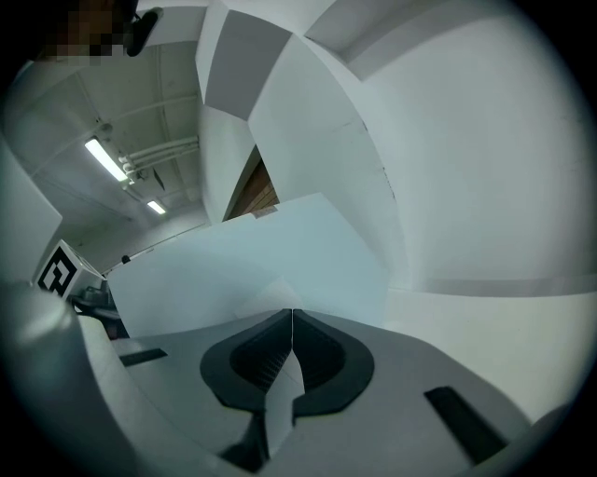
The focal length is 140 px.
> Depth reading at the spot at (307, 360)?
Roughly 0.083 meters.
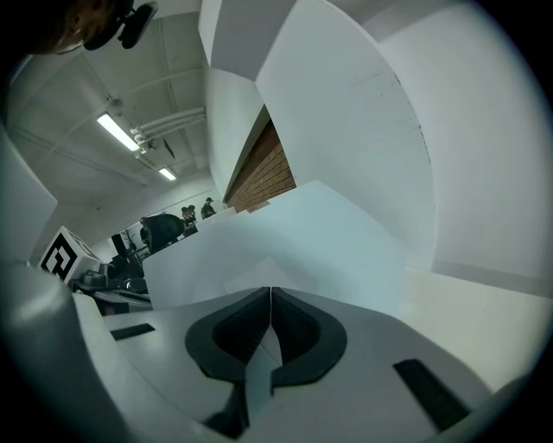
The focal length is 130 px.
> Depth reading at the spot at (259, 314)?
Roughly 0.086 meters.
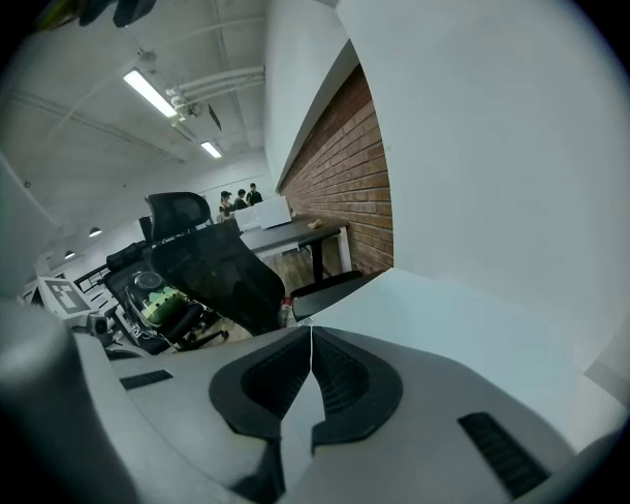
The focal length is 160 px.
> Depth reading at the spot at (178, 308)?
Roughly 0.797 meters.
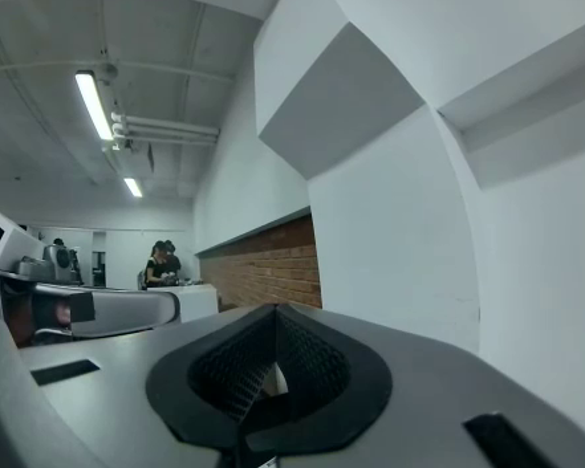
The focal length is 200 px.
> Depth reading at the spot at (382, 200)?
Roughly 0.409 meters.
